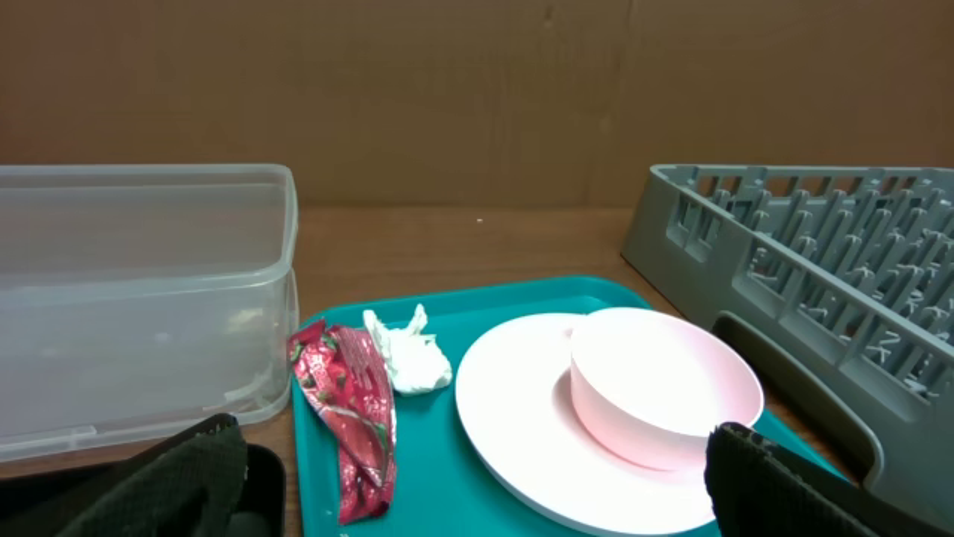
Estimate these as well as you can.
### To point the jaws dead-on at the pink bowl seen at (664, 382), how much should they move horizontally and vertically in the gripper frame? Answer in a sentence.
To center the pink bowl seen at (664, 382) on the tool axis, the gripper moves 136 millimeters to the right and 157 millimeters down.

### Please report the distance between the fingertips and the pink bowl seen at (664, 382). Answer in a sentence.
Measured from the fingertips, the pink bowl seen at (664, 382) is 296 millimeters away.

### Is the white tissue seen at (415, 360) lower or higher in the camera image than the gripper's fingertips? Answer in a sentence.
In the camera image, the white tissue seen at (415, 360) appears higher than the gripper's fingertips.

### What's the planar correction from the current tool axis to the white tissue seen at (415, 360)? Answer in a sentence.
To center the white tissue seen at (415, 360) on the tool axis, the gripper moves 42 millimeters to the left and 124 millimeters down.

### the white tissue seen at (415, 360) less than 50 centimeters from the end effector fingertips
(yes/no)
yes

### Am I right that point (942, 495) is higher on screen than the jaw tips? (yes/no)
No.

